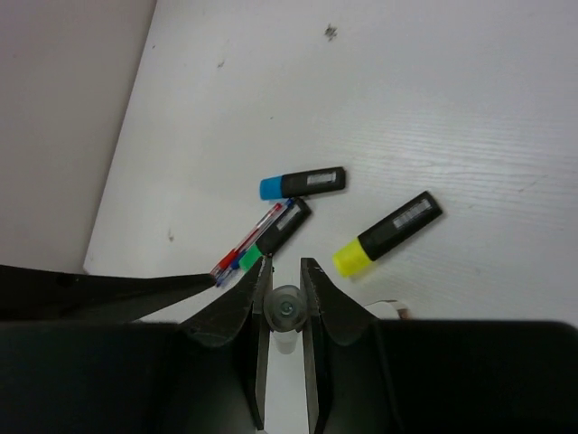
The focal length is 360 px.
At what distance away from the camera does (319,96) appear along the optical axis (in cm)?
39.9

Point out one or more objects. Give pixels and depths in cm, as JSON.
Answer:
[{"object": "green highlighter", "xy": [275, 235], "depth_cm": 38.5}, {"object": "blue highlighter", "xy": [302, 183], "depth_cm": 37.4}]

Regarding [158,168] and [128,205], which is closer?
[158,168]

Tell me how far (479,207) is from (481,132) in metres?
0.061

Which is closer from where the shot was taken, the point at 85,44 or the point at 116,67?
the point at 85,44

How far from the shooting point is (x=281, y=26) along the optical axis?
1.513 ft

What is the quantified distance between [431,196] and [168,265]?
389 mm

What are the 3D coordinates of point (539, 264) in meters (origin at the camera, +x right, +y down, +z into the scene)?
(0.176, 0.034, 0.244)

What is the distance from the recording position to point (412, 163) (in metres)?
0.316

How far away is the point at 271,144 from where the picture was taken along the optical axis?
0.434 metres

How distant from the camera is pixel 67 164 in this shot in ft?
2.223

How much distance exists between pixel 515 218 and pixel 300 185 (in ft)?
0.642

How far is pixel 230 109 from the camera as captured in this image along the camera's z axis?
499mm

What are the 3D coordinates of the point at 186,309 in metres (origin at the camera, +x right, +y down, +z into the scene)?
(-0.135, 0.128, 0.483)

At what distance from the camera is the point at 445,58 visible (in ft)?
1.028

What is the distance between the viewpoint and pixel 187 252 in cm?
50.4

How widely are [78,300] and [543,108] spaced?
32.5 cm

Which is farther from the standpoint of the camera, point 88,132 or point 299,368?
point 88,132
